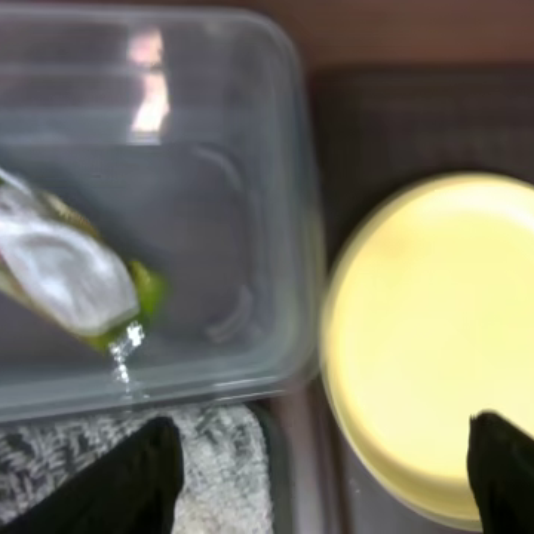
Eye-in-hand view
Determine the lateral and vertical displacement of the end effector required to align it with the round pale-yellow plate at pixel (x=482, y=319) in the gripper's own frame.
The alignment correction needed for the round pale-yellow plate at pixel (x=482, y=319) in the tool frame is 9.5 centimeters right and 7.9 centimeters down.
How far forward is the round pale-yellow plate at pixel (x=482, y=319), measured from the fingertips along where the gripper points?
About 16.9 centimeters, forward only.
